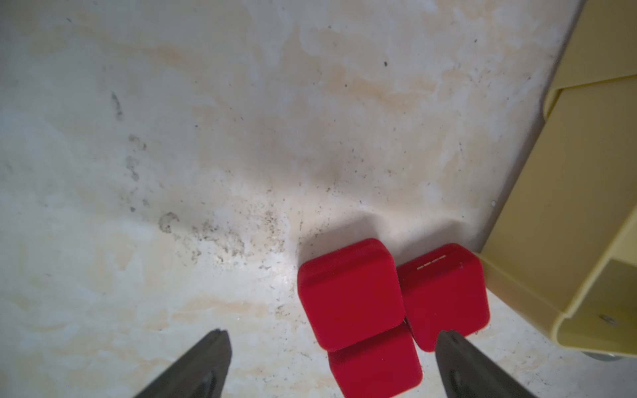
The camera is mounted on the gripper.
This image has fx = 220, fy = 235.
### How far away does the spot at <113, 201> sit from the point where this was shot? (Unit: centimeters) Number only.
11.7

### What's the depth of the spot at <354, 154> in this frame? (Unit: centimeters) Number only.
12.8

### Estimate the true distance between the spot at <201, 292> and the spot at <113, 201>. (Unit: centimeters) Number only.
6.6

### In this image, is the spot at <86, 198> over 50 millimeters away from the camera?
yes

